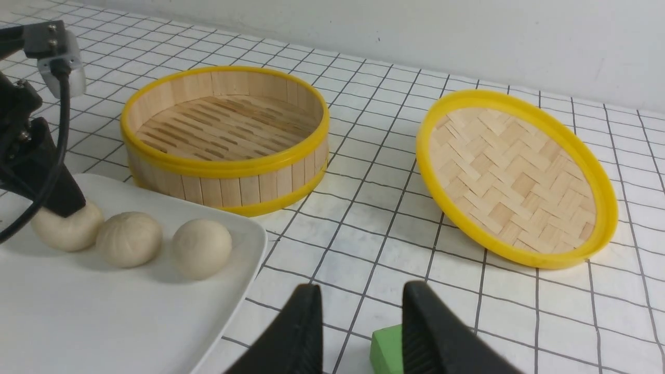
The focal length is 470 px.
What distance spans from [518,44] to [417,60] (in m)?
0.154

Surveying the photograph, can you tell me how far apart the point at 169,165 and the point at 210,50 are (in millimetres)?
414

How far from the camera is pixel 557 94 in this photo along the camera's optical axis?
72.2 centimetres

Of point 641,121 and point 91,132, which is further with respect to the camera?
point 641,121

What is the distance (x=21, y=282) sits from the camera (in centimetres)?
39.2

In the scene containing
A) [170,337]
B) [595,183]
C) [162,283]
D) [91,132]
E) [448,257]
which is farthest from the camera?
[91,132]

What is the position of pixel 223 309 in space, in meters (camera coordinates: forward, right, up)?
(0.377, -0.095, -0.091)

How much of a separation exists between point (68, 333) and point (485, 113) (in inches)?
17.68

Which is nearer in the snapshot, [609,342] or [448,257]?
[609,342]

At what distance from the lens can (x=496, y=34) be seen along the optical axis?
27.51 inches

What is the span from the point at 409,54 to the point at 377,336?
21.60 inches

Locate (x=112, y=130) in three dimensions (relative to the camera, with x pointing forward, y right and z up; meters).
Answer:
(0.588, -0.286, 0.081)

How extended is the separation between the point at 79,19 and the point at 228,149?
58.8 cm

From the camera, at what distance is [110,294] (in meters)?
0.388

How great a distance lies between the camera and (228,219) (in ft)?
1.448

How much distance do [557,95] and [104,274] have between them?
0.657 meters

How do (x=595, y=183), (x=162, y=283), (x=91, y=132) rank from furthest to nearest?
1. (x=91, y=132)
2. (x=595, y=183)
3. (x=162, y=283)

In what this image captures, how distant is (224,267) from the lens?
41.1 cm

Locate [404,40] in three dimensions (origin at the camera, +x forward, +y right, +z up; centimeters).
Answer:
(75.2, 9.9, 24.8)

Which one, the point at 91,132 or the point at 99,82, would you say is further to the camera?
the point at 99,82

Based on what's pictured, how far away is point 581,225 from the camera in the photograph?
48.1 centimetres

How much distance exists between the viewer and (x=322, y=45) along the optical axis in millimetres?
812

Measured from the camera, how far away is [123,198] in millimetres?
467
